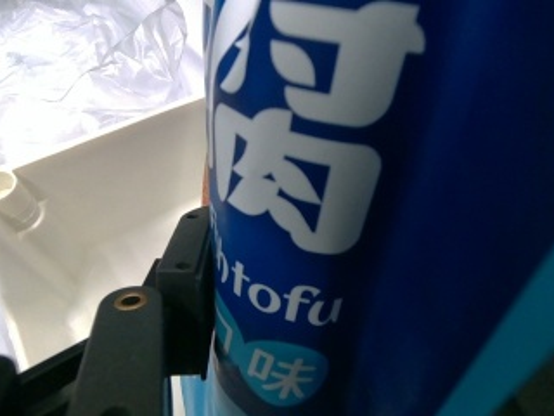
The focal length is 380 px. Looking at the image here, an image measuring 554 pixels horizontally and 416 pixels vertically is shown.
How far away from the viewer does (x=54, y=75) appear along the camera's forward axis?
11.91 inches

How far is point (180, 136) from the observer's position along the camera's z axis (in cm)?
20.3

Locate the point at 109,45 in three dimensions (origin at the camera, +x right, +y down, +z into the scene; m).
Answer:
(-0.150, -0.146, 0.328)

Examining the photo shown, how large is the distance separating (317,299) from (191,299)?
2.7 cm

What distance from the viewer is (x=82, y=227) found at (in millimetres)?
206

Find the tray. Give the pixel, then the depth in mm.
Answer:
(87, 208), 199 mm

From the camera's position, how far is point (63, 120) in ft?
0.726

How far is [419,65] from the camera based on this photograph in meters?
0.043

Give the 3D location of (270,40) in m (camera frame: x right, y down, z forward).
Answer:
(-0.001, -0.020, 0.045)

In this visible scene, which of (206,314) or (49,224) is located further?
(49,224)

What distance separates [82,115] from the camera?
8.85 inches

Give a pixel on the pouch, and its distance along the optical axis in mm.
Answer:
[371,200], 52 mm

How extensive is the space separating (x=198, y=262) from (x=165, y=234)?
16.8cm

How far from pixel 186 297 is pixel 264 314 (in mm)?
19

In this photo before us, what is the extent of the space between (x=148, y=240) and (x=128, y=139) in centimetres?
7.3

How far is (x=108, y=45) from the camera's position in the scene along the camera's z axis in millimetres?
328

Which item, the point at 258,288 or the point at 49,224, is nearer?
the point at 258,288

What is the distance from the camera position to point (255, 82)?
1.90 inches

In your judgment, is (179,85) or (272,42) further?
(179,85)
